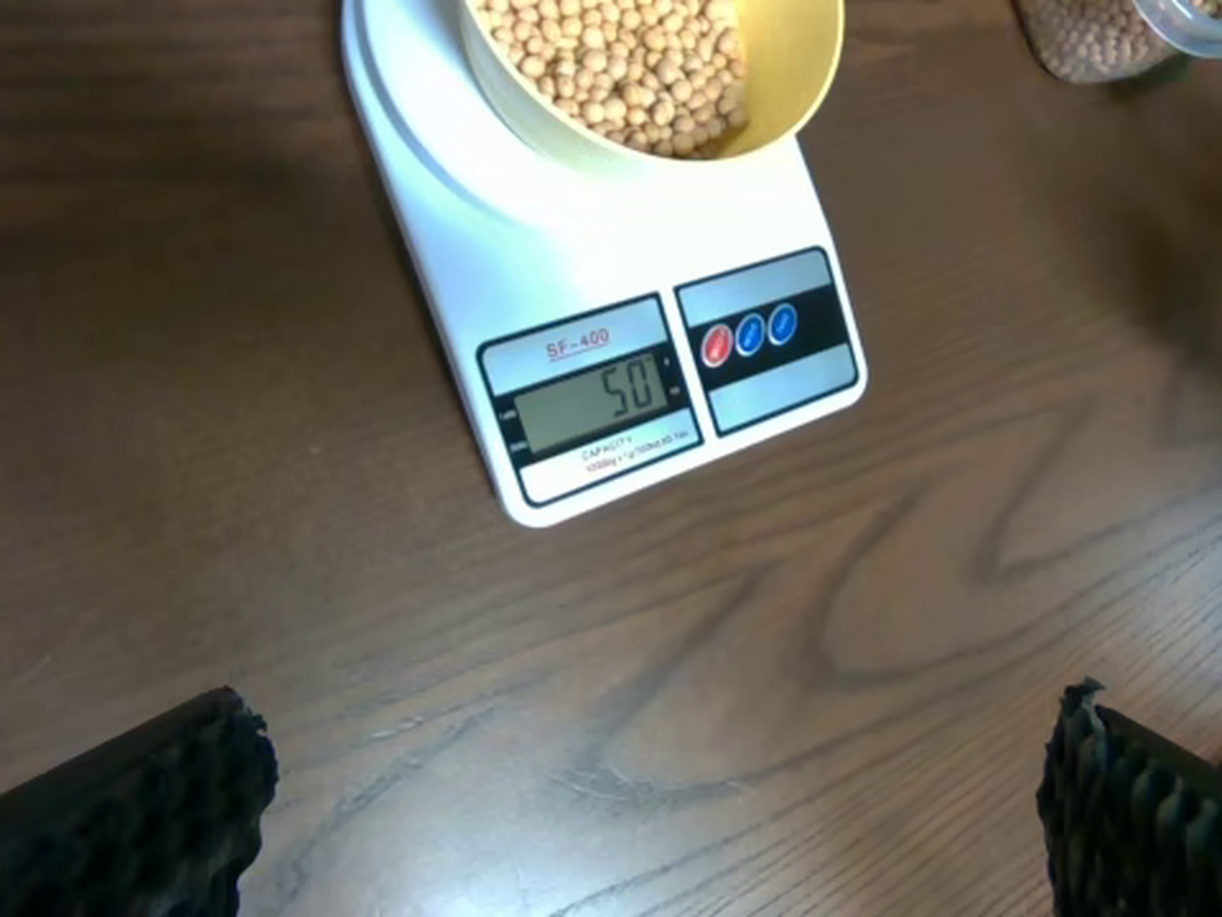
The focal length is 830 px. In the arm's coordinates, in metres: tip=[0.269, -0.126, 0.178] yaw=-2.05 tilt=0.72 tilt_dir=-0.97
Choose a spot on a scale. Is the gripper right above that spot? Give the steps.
Scale: at (642, 314)
Going straight down, the gripper lands at: (433, 649)
Error right in the picture ≈ 0.061 m
Error up in the picture ≈ 0.114 m
Picture right, in the arm's axes = (cos(yaw), sin(yaw)) = (cos(-2.05), sin(-2.05)) = (-0.461, -0.887)
Picture up, in the arm's axes = (-sin(yaw), cos(yaw)) = (0.887, -0.461)
Move = error right * picture right + error up * picture up = 0.061 * (-0.461, -0.887) + 0.114 * (0.887, -0.461) = (0.073, -0.107) m
Target = tip + move = (0.269, -0.126) + (0.073, -0.107) = (0.342, -0.233) m
Length of the move = sqrt(0.073^2 + (-0.107)^2) = 0.130 m
Lined up (within 0.02 m)? 0.130 >= 0.02, so no
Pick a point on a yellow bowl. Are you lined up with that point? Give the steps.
Yellow bowl: at (795, 72)
Going straight down, the gripper lands at: (433, 649)
Error right in the picture ≈ 0.090 m
Error up in the picture ≈ 0.181 m
Picture right, in the arm's axes = (cos(yaw), sin(yaw)) = (cos(-2.05), sin(-2.05)) = (-0.461, -0.887)
Picture up, in the arm's axes = (-sin(yaw), cos(yaw)) = (0.887, -0.461)
Move = error right * picture right + error up * picture up = 0.090 * (-0.461, -0.887) + 0.181 * (0.887, -0.461) = (0.119, -0.163) m
Target = tip + move = (0.269, -0.126) + (0.119, -0.163) = (0.388, -0.289) m
Length of the move = sqrt(0.119^2 + (-0.163)^2) = 0.202 m
Lined up (within 0.02 m)? 0.202 >= 0.02, so no
